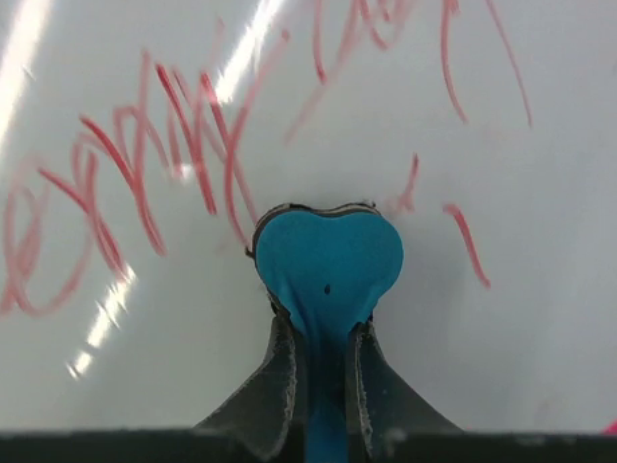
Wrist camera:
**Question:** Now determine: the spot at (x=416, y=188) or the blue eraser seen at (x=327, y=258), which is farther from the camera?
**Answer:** spot at (x=416, y=188)

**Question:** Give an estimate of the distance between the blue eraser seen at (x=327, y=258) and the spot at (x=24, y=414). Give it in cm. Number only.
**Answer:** 11

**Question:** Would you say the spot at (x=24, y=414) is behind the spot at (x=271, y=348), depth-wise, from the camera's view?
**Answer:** yes

